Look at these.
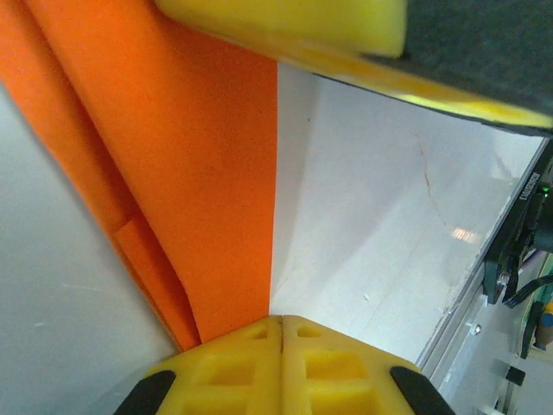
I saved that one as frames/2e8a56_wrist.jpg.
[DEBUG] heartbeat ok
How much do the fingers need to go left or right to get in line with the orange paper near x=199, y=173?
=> 16 mm to the left
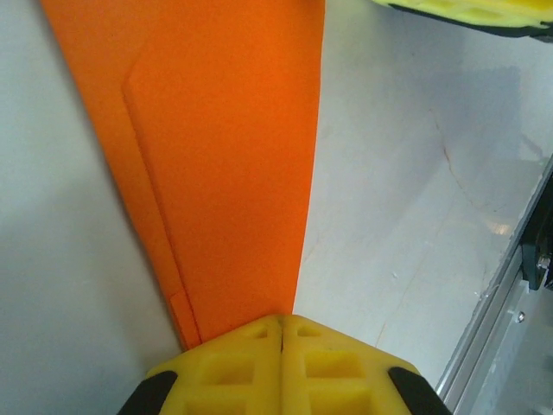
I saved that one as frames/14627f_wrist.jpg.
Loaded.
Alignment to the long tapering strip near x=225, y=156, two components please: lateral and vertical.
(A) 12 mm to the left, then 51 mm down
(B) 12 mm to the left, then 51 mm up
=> B
